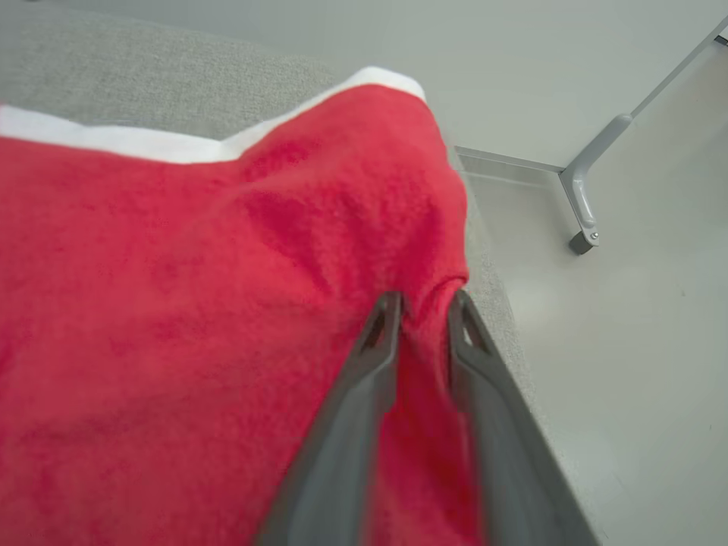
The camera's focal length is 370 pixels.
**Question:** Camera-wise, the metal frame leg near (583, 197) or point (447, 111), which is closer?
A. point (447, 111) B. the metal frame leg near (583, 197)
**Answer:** A

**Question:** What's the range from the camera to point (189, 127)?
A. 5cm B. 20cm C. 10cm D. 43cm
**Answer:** B

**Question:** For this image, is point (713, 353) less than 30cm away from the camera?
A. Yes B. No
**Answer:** B

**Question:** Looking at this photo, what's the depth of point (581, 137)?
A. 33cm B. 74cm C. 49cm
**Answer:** B

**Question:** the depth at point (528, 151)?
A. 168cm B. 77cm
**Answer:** B

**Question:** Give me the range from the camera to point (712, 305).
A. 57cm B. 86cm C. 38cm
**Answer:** B

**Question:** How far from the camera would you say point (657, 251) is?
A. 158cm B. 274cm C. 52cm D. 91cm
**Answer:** D

